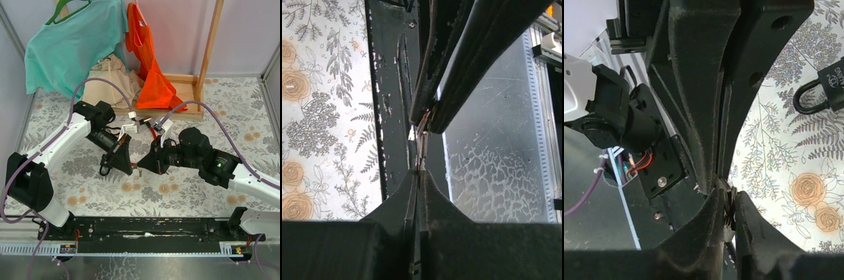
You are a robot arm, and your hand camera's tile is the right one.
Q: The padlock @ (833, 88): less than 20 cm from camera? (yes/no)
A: No.
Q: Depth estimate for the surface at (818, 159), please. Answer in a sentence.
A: It's 36.4 cm away.
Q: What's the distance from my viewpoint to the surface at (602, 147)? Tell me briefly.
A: About 44.6 cm from the camera.
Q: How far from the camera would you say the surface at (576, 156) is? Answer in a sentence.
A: The depth is 60.0 cm.
